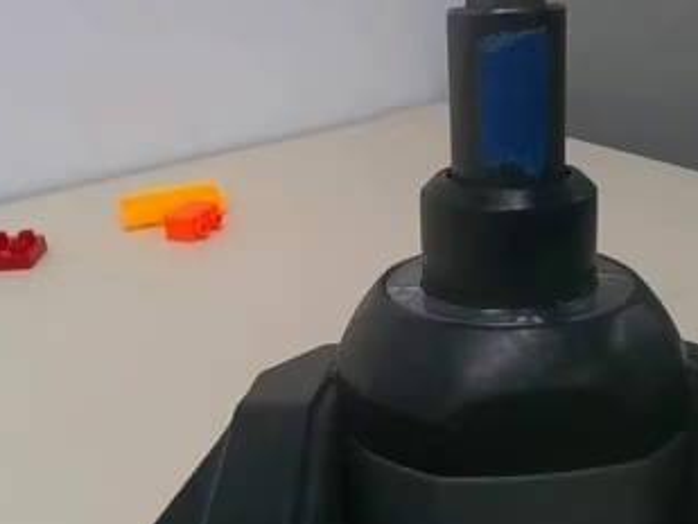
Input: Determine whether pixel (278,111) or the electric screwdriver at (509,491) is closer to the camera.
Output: The electric screwdriver at (509,491)
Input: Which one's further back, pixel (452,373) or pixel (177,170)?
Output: Pixel (177,170)
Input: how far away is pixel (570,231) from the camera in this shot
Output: Around 75 millimeters
